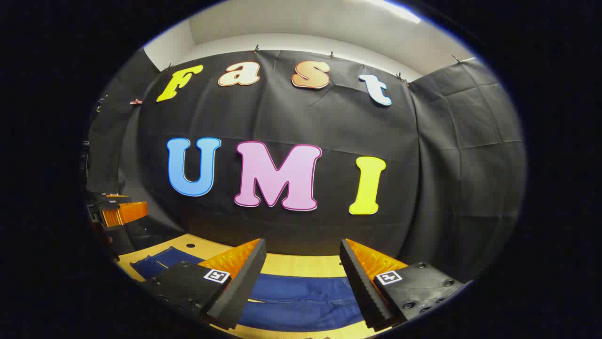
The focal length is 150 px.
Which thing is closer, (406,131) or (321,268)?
(321,268)

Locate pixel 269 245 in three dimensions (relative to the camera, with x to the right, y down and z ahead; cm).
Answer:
(-15.8, 40.0, 65.1)

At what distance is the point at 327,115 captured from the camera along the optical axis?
0.671 metres

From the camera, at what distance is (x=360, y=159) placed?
0.673 meters

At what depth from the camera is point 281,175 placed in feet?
2.078

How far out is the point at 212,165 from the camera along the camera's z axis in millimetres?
625

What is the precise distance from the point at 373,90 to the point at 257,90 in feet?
2.248

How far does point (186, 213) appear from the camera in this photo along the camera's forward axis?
0.623 m

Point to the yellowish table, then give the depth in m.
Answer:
(301, 264), 0.577 m

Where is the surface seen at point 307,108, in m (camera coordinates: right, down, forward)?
(0.026, -0.357, 0.664)

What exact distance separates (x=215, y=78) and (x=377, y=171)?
1098 mm

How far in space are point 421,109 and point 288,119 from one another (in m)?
0.990

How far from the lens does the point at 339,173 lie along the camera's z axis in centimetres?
66.2

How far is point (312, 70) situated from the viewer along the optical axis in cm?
68.1

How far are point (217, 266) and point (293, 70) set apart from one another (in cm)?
95.2

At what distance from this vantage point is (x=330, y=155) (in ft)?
2.171
